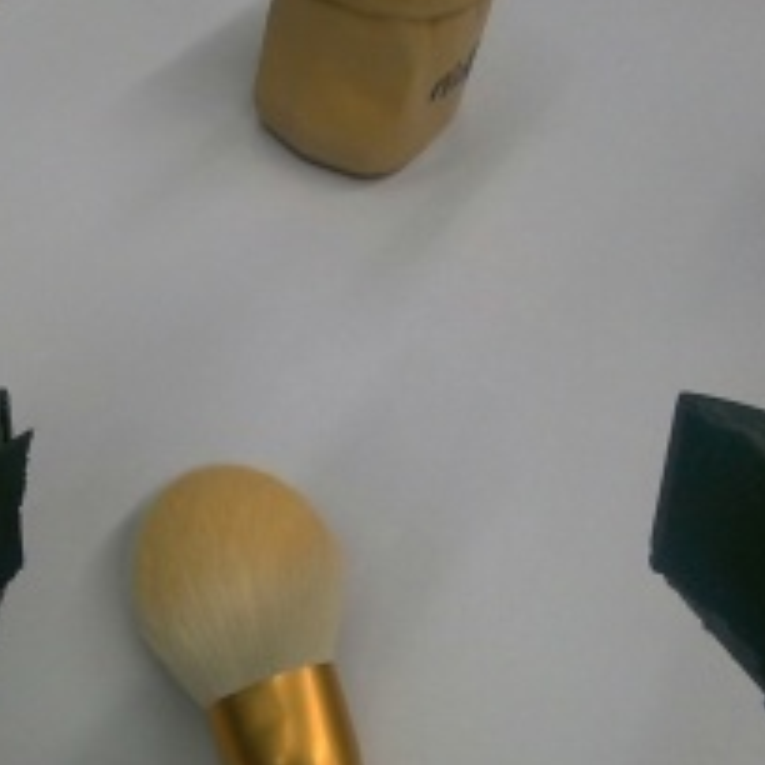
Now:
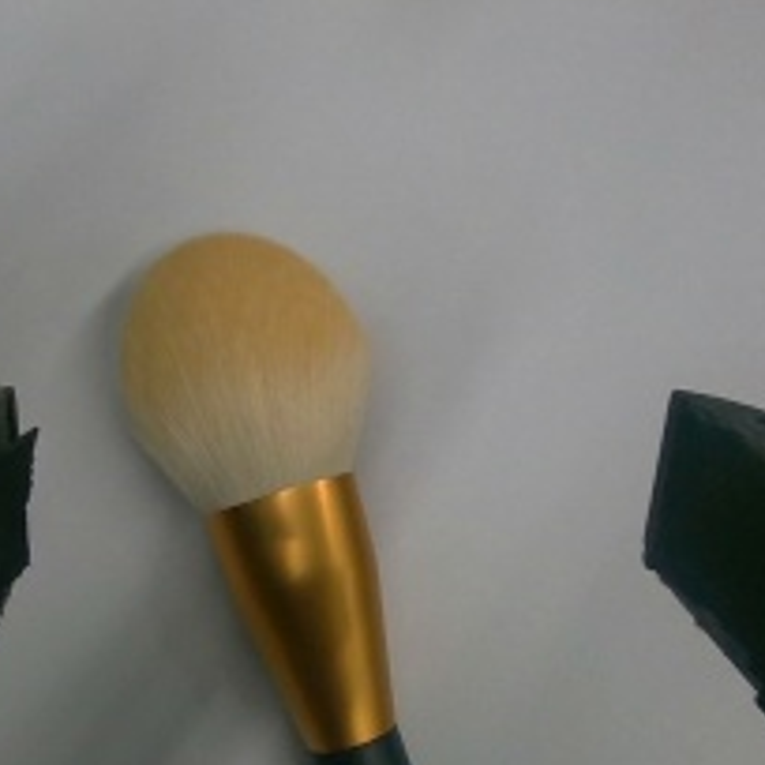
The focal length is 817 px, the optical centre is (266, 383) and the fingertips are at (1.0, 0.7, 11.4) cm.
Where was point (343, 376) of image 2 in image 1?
[320, 576]
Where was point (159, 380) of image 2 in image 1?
[165, 584]
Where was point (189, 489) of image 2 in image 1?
[191, 685]
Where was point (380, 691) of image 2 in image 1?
out of view
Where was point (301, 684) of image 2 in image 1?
out of view
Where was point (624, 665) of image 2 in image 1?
out of view
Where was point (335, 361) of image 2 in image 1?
[313, 563]
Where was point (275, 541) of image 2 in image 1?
[266, 728]
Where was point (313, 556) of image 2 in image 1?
[299, 738]
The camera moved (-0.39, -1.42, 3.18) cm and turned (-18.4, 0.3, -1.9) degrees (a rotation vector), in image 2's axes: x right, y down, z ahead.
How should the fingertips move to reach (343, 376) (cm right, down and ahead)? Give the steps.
In image 1: (320, 576)
Lens distortion: small
Without the rotation = (320, 576) rotated by (18.4, -0.3, 1.9) degrees = (313, 312)
Shift in y = 312 - 376 = -64 px
Pixels from centre = 312 - 383 = -71 px
Depth = (focal length × move down - pixels from centre × move ahead) / shift = (817 × (-1.42) - (-71) × 3.18) / (-64) = (-1160.14 - (-225.78)) / (-64) = -934.36 / (-64) = 14.6 cm
Right of the camera = (x - centre x) × depth / focal length = (343 - 266) × 14.6 / 817 = 1.4 cm
Down from the camera = (y - centre y) × depth / focal length = (376 - 383) × 14.6 / 817 = -0.1 cm
Offset = (right, down, depth) - fingertips = (1.4, -0.1, 14.6) - (1.0, 0.7, 11.4) = (0.4, -0.8, 3.2) cm
Between the fingers? no
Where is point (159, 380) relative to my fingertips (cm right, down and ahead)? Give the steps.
In image 1: (165, 584)
Lens distortion: small
Without the rotation = (165, 584) rotated by (18.4, -0.3, 1.9) degrees = (161, 314)
Shift in y = 314 - 380 = -66 px
Pixels from centre = 314 - 383 = -69 px
Depth = (focal length × move down - pixels from centre × move ahead) / shift = (817 × (-1.42) - (-69) × 3.18) / (-66) = (-1160.14 - (-219.42)) / (-66) = -940.72 / (-66) = 14.3 cm
Right of the camera = (x - centre x) × depth / focal length = (159 - 266) × 14.3 / 817 = -1.9 cm
Down from the camera = (y - centre y) × depth / focal length = (380 - 383) × 14.3 / 817 = -0.1 cm
Offset = (right, down, depth) - fingertips = (-1.9, -0.1, 14.3) - (1.0, 0.7, 11.4) = (-2.9, -0.8, 2.9) cm
Between the fingers? no
